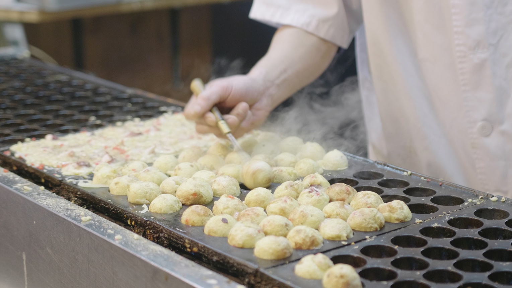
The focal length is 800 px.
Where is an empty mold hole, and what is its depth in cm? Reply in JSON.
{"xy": [440, 253], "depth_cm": 89.8}
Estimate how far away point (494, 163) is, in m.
1.26
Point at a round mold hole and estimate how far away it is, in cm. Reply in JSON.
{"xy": [442, 276], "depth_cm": 84.5}
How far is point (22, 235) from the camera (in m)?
1.03
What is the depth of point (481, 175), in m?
1.29
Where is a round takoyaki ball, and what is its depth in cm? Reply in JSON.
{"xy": [273, 248], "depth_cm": 86.6}
